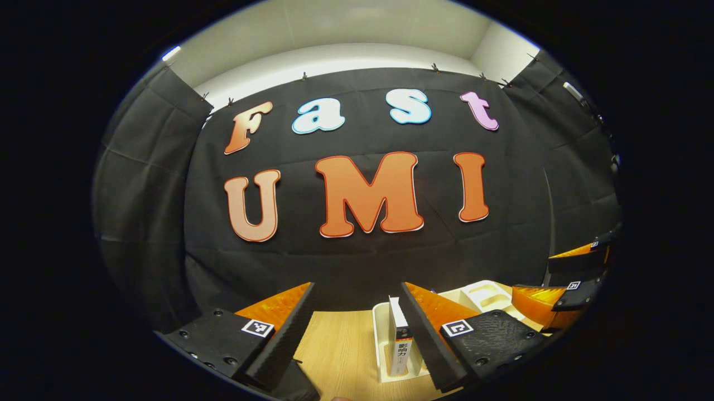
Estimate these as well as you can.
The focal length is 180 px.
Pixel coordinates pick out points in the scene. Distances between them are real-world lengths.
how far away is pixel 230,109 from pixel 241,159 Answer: Pixel 241,159 and pixel 230,109 sit about 17.0 in from each other.
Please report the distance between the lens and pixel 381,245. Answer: The depth at pixel 381,245 is 24.5 in.
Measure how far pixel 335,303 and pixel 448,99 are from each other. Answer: Between pixel 335,303 and pixel 448,99, the distance is 45.9 in.
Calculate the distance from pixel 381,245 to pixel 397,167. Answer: The segment joining pixel 381,245 and pixel 397,167 has a length of 13.0 in.
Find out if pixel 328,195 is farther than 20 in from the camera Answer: Yes.
